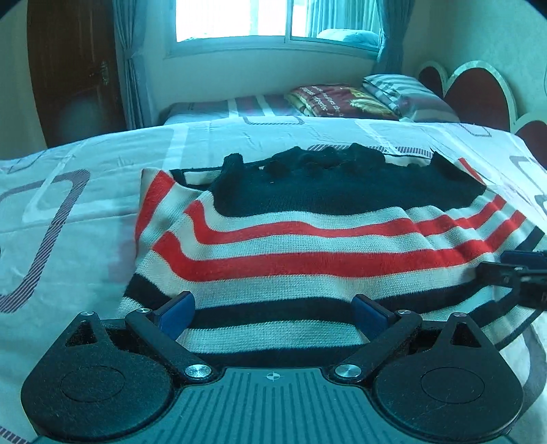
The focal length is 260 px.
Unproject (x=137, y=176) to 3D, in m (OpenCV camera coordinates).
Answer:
(-0.179, -0.083, 0.298)

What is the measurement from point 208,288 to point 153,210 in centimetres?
9.9

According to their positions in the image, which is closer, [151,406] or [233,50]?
[151,406]

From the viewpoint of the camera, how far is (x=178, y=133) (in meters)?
0.387

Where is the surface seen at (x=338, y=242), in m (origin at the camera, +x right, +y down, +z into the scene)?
(0.048, 0.003, 0.181)

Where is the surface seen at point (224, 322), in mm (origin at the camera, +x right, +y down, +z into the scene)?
(-28, 48, 141)

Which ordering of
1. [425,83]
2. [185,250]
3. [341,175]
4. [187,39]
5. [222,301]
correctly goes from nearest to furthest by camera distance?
1. [222,301]
2. [185,250]
3. [341,175]
4. [187,39]
5. [425,83]

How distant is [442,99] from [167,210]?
84.67 inches

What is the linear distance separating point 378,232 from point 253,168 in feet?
0.506

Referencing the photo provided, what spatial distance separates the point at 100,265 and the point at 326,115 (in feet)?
4.047

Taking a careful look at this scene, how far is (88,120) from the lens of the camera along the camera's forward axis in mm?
1450

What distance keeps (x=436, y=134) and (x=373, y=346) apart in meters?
0.592

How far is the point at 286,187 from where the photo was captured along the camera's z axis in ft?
0.802

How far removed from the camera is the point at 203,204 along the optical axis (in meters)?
0.200

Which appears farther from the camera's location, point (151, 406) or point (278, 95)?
point (278, 95)

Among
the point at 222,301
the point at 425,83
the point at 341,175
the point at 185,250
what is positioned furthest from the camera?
the point at 425,83

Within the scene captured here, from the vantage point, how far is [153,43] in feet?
4.046

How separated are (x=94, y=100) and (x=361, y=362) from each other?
218.1 cm

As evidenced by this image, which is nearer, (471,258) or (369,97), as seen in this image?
(471,258)

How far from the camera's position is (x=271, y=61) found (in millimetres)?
1515

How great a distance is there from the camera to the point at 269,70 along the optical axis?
1.557 m

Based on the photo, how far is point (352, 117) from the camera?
3.871ft

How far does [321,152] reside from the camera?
0.329 metres
